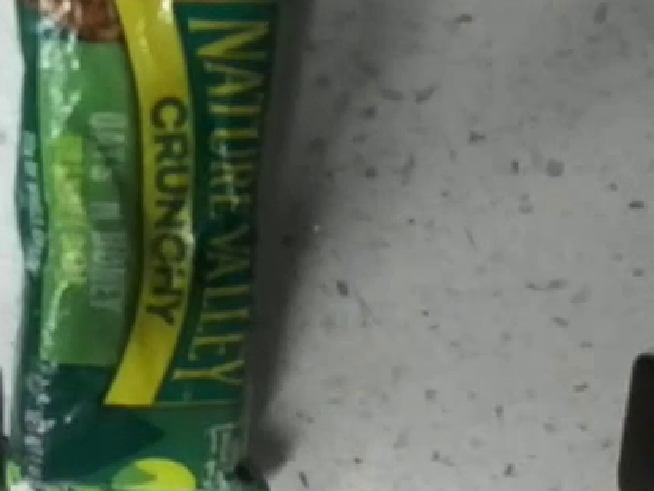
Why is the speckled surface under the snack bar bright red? The speckled surface isn't red; it's a light grey with darker flecks.
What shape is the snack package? A long rectangle
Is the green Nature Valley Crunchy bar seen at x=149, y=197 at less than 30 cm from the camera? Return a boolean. True
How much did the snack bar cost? Can't tell from the photo
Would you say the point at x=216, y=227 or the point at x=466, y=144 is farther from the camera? The point at x=466, y=144
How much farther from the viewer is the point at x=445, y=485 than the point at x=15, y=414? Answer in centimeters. About 4.3 cm
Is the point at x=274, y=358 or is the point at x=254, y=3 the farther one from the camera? The point at x=274, y=358
